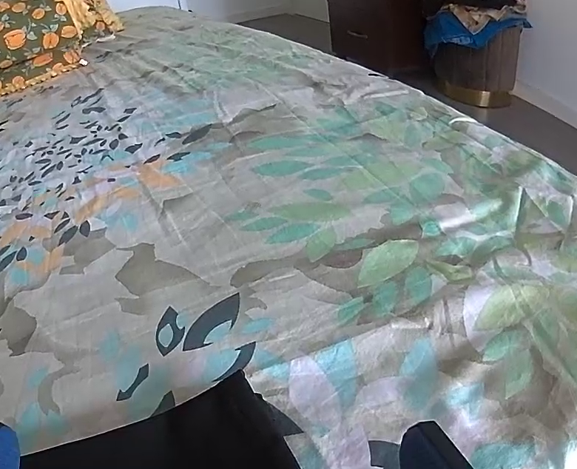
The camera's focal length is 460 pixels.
What's the camera depth reading for the leaf-print bedspread at pixel (x=200, y=245)? Report lengths in inches. Round it. Format: JSON
=> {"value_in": 16}
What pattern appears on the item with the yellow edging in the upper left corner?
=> It has round orange fruit-like or pumpkin-like shapes on a dark green background.
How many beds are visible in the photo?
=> One bed
The point at (x=263, y=431) — depth? Report lengths in inches. Round it. Format: JSON
=> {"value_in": 9}
the depth at the dark dresser at pixel (x=385, y=1)? Report lengths in inches. Round it. Format: JSON
=> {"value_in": 60}
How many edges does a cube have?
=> Twelve edges
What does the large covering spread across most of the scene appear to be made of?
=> Smooth fabric
Tell me how far it is between the leaf-print bedspread at pixel (x=200, y=245) and the point at (x=138, y=429). Report lengths in inches. Round it. Format: JSON
=> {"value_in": 8}
